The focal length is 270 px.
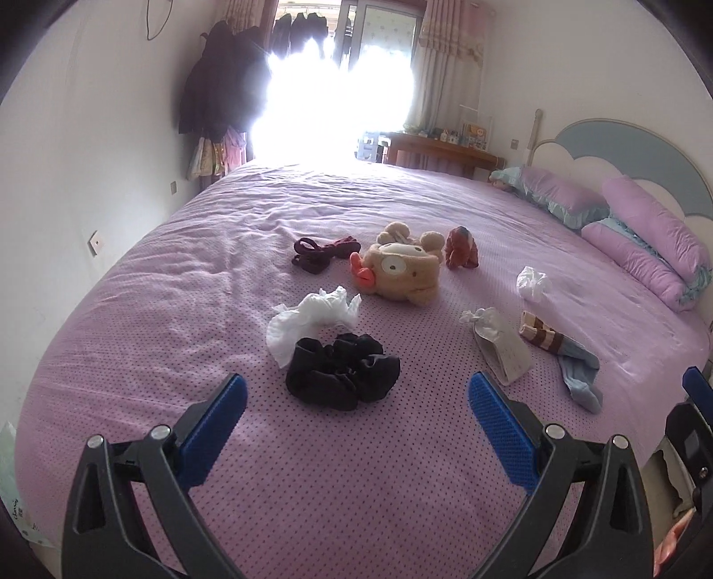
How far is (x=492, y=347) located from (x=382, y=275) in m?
0.136

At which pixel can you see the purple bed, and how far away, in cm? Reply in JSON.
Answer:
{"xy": [147, 312], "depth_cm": 21.6}

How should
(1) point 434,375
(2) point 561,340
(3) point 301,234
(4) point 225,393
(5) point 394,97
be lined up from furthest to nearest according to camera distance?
(5) point 394,97
(3) point 301,234
(2) point 561,340
(1) point 434,375
(4) point 225,393

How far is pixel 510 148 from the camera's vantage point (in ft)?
6.032

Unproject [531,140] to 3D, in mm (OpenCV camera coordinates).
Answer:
(1351, -1226, 1560)

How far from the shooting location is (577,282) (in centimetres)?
46.1

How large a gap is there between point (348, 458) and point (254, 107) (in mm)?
2311

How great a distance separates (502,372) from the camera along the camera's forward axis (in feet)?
0.735

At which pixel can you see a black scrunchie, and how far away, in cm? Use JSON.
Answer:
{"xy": [341, 377], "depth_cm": 17.6}

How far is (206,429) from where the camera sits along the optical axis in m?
0.070

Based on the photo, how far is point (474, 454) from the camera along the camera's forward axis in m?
0.159

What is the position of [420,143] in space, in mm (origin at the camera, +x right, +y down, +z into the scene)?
(491, -1219, 1882)

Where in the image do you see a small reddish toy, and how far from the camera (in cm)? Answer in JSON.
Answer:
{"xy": [461, 254], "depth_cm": 36.8}

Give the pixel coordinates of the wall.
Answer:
(89, 156)

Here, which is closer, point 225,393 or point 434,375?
point 225,393

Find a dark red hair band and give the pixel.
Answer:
[323,254]

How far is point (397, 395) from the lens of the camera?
0.651ft

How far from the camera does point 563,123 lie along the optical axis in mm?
1204

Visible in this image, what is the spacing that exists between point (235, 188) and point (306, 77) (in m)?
2.275

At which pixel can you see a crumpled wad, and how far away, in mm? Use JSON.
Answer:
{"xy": [533, 283], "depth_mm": 326}

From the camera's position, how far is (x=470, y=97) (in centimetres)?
198.5

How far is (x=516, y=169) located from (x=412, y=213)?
4.137ft

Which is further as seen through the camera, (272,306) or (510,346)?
(272,306)
